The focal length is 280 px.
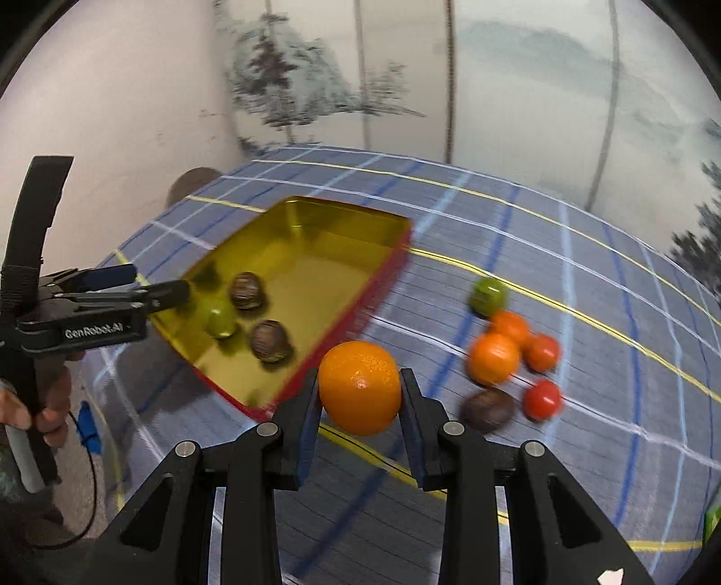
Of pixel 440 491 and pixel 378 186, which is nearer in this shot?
pixel 440 491

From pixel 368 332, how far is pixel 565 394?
18.6 cm

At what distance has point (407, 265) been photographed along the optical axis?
294 millimetres

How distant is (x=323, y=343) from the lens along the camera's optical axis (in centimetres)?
17.9

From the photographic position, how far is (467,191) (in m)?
0.426

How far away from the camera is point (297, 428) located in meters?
0.078

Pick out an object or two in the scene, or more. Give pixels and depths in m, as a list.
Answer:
- gold tin (388,270): 0.239 m
- orange (359,387): 0.095 m
- plaid cloth (586,288): 0.256 m

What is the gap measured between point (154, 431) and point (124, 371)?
9.8 cm

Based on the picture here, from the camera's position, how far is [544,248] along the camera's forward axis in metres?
0.312

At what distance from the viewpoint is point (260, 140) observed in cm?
142.2

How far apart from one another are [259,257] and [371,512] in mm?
298

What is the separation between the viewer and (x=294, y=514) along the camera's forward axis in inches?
5.53

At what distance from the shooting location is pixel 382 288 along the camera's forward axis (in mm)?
244

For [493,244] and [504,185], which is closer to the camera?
[493,244]

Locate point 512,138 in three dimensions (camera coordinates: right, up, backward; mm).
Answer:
(465, 503, -626)

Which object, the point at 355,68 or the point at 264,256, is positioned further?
the point at 355,68

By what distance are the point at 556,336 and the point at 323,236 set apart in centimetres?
29.4

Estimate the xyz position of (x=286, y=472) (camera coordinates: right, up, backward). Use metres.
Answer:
(-0.019, -0.045, -0.062)
